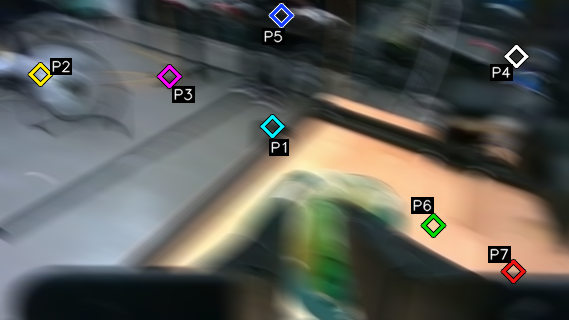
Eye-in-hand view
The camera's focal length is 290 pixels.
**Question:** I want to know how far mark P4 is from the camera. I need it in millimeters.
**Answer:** About 500 mm

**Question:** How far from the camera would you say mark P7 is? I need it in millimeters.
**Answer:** About 466 mm

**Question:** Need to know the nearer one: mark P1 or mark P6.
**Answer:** Mark P6

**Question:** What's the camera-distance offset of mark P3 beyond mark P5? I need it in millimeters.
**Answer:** About 864 mm

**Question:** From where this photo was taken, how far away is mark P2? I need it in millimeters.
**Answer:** About 1922 mm

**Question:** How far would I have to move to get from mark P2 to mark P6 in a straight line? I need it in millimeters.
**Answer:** About 2489 mm

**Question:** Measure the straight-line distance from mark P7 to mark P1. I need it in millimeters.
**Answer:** About 542 mm

